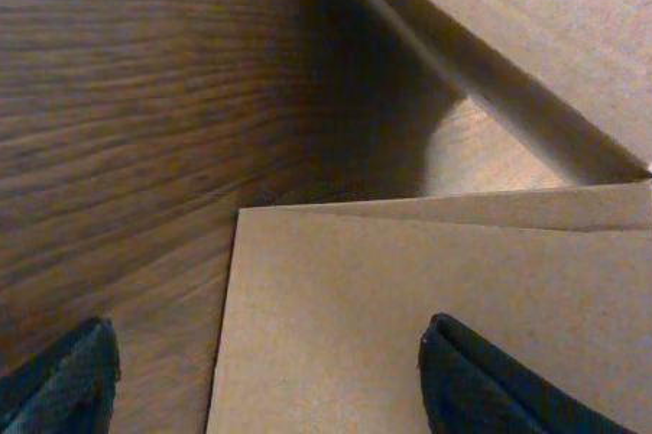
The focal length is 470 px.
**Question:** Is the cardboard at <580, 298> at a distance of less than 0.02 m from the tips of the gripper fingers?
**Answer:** no

